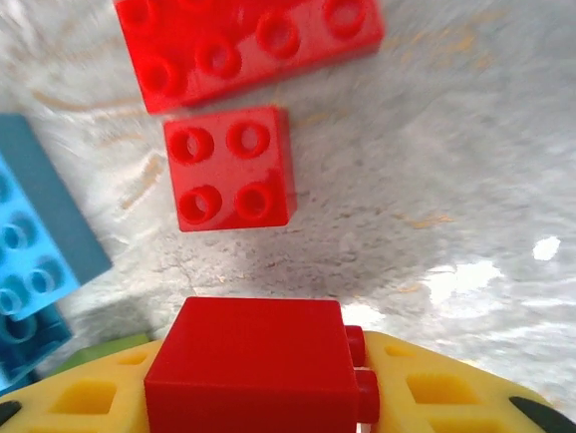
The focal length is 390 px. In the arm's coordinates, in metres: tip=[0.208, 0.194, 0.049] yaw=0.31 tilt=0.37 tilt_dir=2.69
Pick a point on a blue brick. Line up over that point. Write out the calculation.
Blue brick: pixel (10, 208)
Where the gripper would land: (262, 358)
Error right in the image ≈ -0.086 m
Error up in the image ≈ 0.032 m
Image right, in the arm's axes = (cos(yaw), sin(yaw)) = (cos(0.31), sin(0.31)) = (0.952, 0.305)
Image up, in the arm's axes = (-sin(yaw), cos(yaw)) = (-0.305, 0.952)
Move = error right × image right + error up × image up = -0.086 × (0.952, 0.305) + 0.032 × (-0.305, 0.952) = (-0.092, 0.004) m
Goal = tip + move = (0.208, 0.194) + (-0.092, 0.004) = (0.116, 0.198) m
Distance to move = √((-0.092)² + 0.004²) = 0.092 m
Already lined up (within 0.02 m)? 0.092 ≥ 0.02, so no
